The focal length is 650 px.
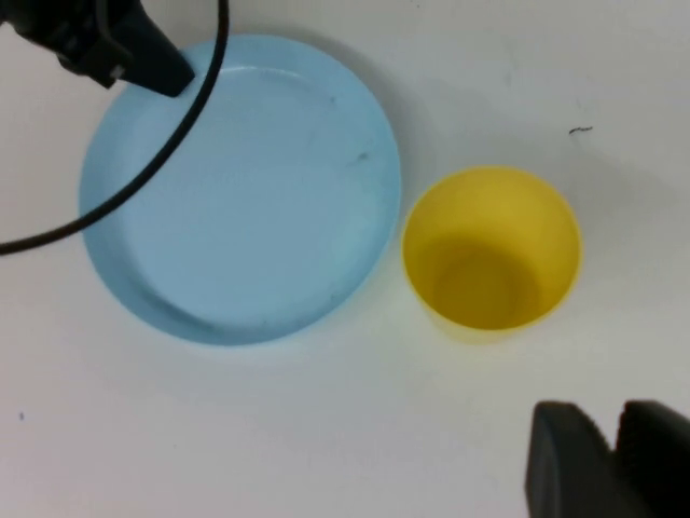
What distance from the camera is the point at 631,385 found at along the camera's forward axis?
0.352 metres

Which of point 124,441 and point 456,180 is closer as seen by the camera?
point 456,180

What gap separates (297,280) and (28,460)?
18.8 cm

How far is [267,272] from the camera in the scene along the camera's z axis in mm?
396

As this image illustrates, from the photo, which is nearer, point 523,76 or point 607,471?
point 607,471

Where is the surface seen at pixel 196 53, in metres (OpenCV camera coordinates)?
(-0.092, -0.140, 0.432)

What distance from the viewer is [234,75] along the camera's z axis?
1.435 ft

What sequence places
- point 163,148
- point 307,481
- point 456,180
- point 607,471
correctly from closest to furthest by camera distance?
point 607,471
point 456,180
point 307,481
point 163,148

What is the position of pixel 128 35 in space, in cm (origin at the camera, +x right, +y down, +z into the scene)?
(-11.4, -12.8, 36.3)

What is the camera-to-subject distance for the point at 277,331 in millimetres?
385

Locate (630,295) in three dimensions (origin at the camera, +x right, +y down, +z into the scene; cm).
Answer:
(16.4, 1.6, 36.6)

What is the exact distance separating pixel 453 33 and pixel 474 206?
0.158m

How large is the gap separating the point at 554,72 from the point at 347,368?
225 millimetres

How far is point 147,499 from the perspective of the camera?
0.368 meters

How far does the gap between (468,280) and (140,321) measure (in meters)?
0.191

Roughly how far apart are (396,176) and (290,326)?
113 millimetres

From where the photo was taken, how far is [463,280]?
37.1 centimetres

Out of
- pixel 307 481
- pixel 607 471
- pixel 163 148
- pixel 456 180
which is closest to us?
pixel 607 471

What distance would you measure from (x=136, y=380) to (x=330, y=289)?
12.7cm

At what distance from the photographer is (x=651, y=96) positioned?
1.306ft

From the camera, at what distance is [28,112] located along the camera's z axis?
1.499 ft

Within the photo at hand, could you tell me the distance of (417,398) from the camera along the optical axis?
0.365m
